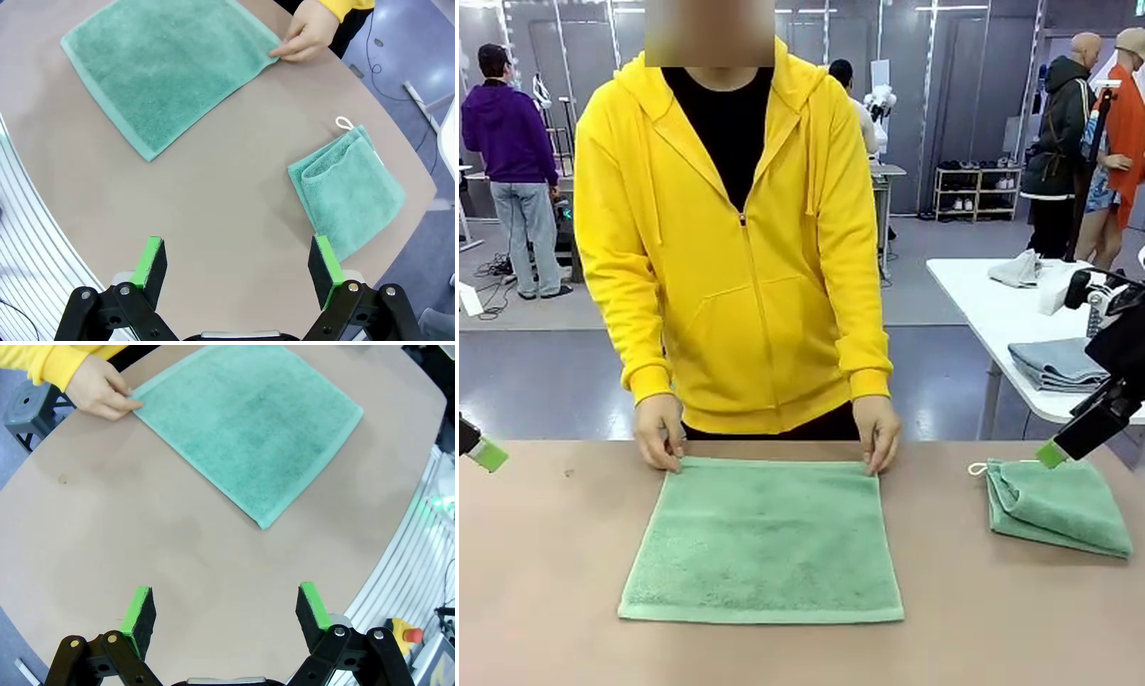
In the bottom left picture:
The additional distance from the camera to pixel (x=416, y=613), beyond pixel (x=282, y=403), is 11 centimetres.
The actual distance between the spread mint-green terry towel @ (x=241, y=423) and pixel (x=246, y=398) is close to 6 centimetres.
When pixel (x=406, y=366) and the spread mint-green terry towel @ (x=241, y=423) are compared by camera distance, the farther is pixel (x=406, y=366).
